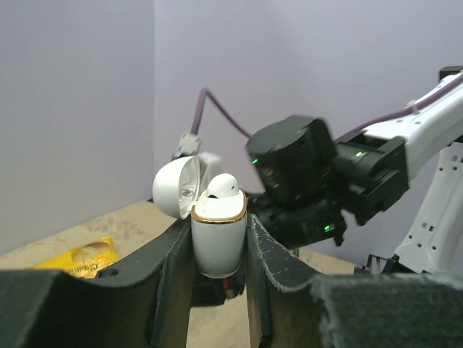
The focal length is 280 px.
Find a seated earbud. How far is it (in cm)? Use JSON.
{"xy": [222, 186], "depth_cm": 12.7}
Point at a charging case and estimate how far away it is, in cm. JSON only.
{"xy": [219, 219], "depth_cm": 11.1}
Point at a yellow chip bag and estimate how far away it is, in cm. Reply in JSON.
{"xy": [82, 261], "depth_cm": 55.1}
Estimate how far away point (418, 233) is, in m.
0.414
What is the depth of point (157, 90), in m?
0.930
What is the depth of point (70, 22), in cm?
65.1
